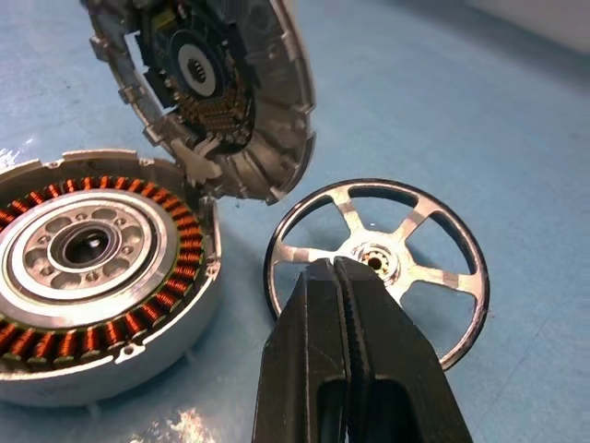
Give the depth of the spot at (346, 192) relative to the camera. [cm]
It's about 15.9 centimeters away.
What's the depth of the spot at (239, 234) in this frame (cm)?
Roughly 17.7 centimeters.
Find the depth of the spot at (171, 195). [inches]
6.1 inches from the camera.
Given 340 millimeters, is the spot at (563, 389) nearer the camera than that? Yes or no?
Yes.
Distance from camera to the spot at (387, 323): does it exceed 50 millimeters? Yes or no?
Yes.
